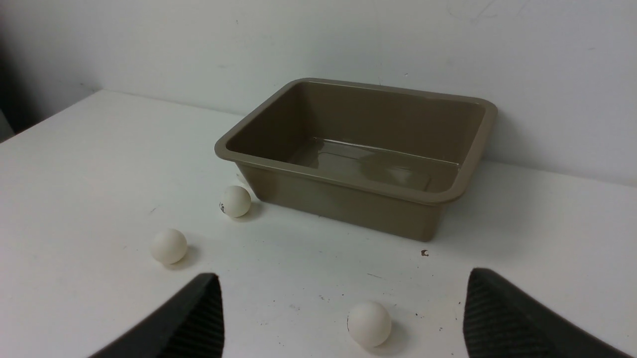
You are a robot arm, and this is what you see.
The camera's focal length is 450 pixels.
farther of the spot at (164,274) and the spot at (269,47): spot at (269,47)
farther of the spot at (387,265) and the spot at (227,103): spot at (227,103)
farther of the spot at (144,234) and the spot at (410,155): spot at (410,155)
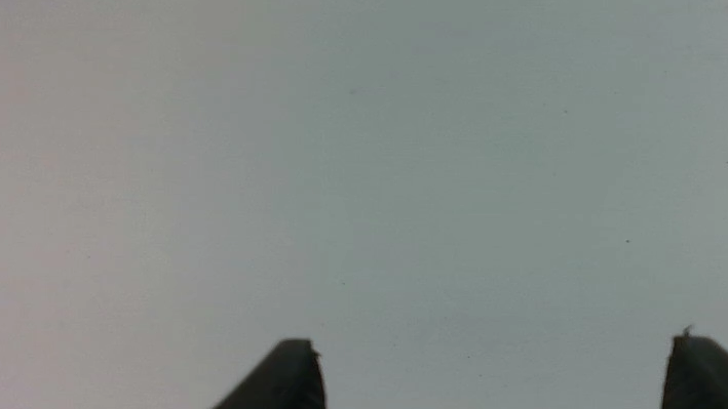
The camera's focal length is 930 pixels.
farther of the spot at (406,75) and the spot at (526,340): spot at (406,75)
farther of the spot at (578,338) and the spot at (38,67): spot at (38,67)
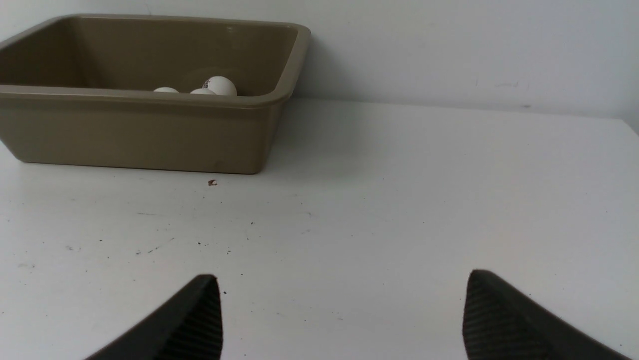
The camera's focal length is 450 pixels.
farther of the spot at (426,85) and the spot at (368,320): spot at (426,85)
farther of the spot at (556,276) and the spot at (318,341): spot at (556,276)
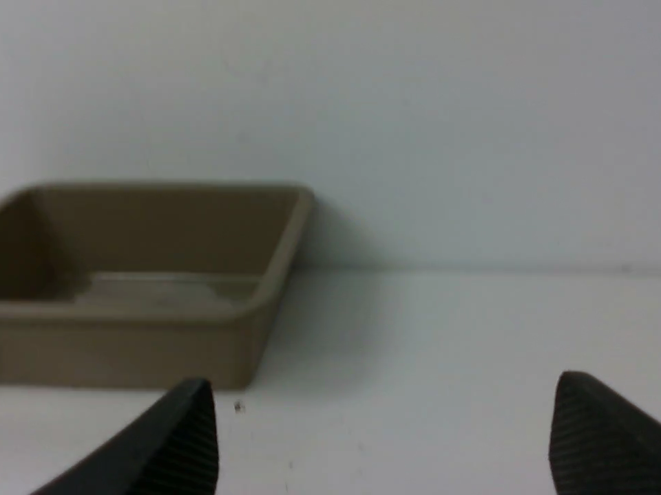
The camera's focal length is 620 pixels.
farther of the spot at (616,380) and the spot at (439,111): spot at (439,111)
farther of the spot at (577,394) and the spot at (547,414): spot at (547,414)
